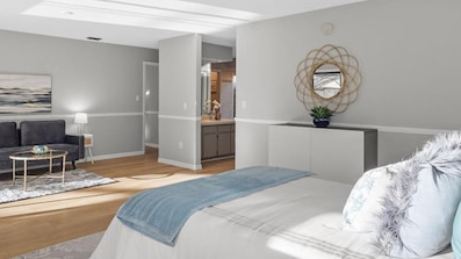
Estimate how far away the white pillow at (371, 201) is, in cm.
165.1
